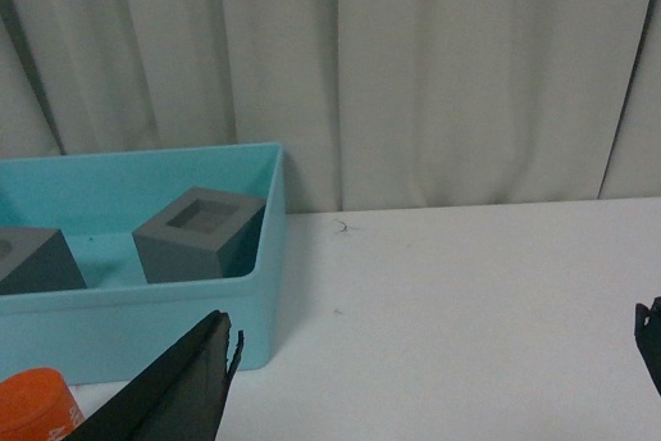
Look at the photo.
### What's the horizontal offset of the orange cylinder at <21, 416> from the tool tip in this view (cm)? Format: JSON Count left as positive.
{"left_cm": 21.1}

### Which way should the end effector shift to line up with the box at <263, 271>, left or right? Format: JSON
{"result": "left"}

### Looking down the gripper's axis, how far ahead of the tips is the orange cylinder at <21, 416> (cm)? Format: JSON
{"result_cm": 11.2}

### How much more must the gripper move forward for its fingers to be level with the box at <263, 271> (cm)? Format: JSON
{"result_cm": 23.3}

